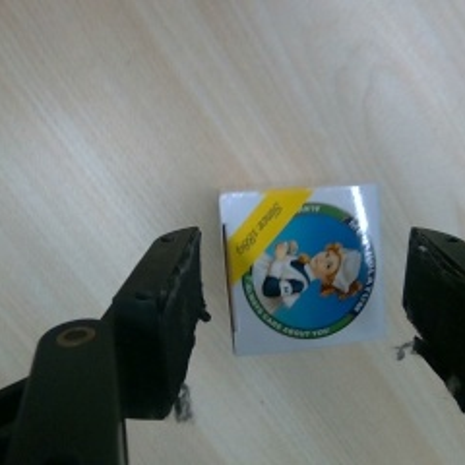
width across the small box at (x=303, y=235) ... 4.3 centimetres
the small box at (x=303, y=235) distance to camera ... 11.4 centimetres
